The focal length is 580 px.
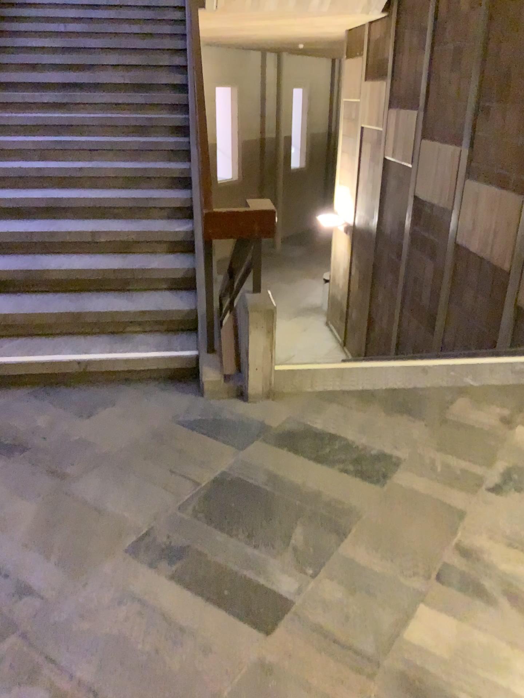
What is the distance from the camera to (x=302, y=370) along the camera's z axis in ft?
10.4

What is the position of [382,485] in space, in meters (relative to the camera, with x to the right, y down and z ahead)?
(0.48, 0.57, 2.30)

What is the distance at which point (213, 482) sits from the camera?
2303 millimetres

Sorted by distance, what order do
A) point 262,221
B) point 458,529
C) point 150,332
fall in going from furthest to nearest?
point 150,332 → point 262,221 → point 458,529

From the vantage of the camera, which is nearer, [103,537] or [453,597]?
[453,597]

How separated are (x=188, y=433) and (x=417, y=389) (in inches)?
49.1

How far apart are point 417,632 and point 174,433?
1.34 m

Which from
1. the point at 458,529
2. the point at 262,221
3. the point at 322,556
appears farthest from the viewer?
the point at 262,221

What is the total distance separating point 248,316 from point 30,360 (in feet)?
3.88

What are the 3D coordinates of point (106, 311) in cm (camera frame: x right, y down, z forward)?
(-88, -17, 335)

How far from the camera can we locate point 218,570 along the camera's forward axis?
73.8 inches

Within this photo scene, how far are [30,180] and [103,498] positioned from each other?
9.27 ft

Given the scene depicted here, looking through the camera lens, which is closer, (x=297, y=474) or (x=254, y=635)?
(x=254, y=635)

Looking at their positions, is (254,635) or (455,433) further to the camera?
(455,433)

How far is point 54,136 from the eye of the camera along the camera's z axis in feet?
14.6

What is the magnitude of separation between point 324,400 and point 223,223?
1.02 meters

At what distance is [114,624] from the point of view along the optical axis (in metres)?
1.67

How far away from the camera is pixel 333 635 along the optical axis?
166cm

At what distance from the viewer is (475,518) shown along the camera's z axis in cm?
213

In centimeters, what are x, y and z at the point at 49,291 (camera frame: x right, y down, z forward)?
(-125, -29, 344)

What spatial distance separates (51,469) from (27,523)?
33 centimetres

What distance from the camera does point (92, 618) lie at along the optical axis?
169cm

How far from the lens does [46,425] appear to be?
269 cm
